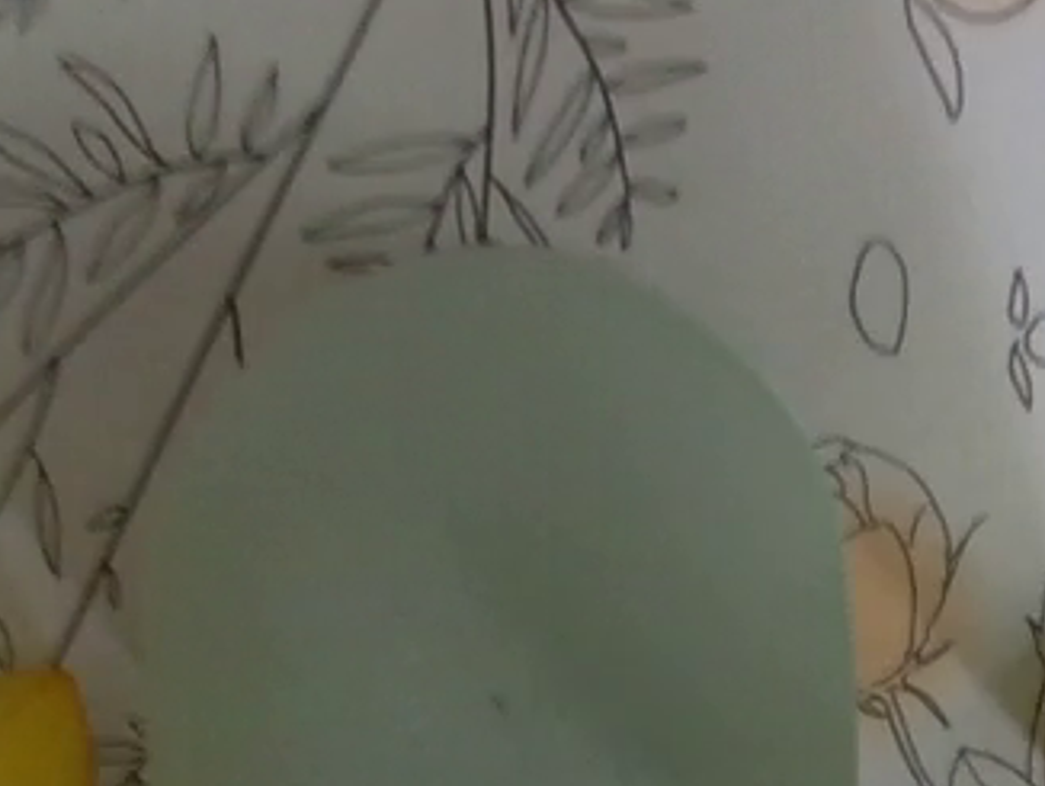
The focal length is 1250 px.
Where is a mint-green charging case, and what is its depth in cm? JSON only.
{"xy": [501, 723], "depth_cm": 6.7}
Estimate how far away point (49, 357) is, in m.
0.093
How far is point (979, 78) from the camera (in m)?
0.091
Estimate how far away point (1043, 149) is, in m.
0.092
